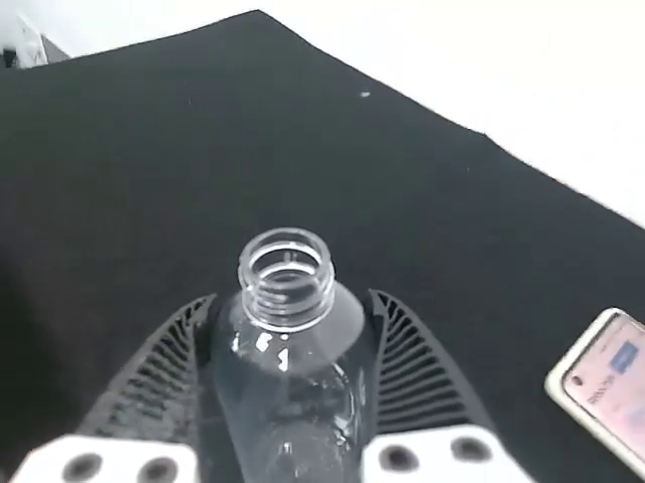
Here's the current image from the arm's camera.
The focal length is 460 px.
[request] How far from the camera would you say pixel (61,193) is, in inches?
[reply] It's roughly 12.1 in from the lens.
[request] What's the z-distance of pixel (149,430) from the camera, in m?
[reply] It's roughly 0.086 m from the lens.
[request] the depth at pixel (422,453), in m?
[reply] The depth is 0.077 m.
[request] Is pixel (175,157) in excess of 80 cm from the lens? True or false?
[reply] False
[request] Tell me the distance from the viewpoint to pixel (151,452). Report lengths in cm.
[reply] Depth: 7.7 cm.
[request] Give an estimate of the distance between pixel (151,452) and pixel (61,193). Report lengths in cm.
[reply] About 27.9 cm.
